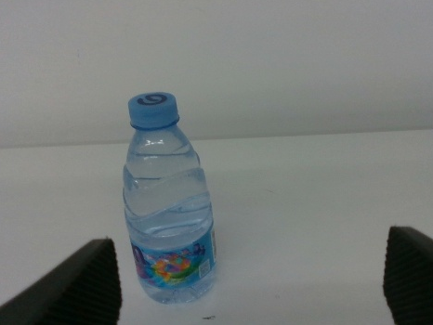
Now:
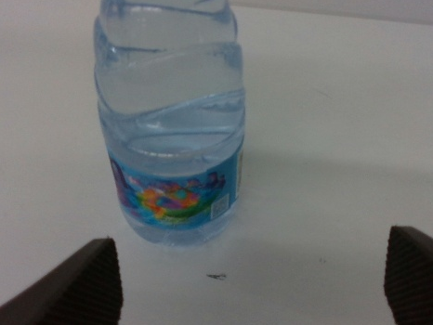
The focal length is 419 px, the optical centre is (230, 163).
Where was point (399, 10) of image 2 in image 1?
[317, 124]
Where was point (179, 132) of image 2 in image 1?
[174, 221]
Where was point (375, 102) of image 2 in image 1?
[304, 191]
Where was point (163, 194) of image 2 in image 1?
[168, 262]
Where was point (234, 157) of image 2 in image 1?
[208, 233]
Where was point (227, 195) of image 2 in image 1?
[208, 260]
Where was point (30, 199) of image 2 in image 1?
hidden
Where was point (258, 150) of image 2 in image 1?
[227, 234]
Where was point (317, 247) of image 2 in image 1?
[273, 289]
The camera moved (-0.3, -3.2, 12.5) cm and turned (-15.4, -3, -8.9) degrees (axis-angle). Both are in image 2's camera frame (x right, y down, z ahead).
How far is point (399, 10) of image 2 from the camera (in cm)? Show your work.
Match in image 1: (317, 124)
Lens distortion: small
Without the rotation = (317, 124) rotated by (15.4, 3, 8.9) degrees = (361, 21)
Parallax in x = 361 - 399 = -38 px
Pixels from centre = 361 - 230 = 131 px
Depth = (focal length · move right - pixels from centre · move ahead) / parallax = (419 · (-0.3) - 131 · 12.5) / (-38) = (-125.7 - 1637.5) / (-38) = -1763.2 / (-38) = 46.4 cm
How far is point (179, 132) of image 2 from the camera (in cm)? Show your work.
Match in image 1: (174, 221)
Lens distortion: small
Without the rotation = (174, 221) rotated by (15.4, 3, 8.9) degrees = (197, 100)
Parallax in y = 100 - 132 = -32 px
Pixels from centre = 100 - 163 = -63 px
Depth = (focal length · move down - pixels from centre · move ahead) / parallax = (419 · (-3.2) - (-63) · 12.5) / (-32) = (-1340.8 - (-787.5)) / (-32) = -553.3 / (-32) = 17.3 cm
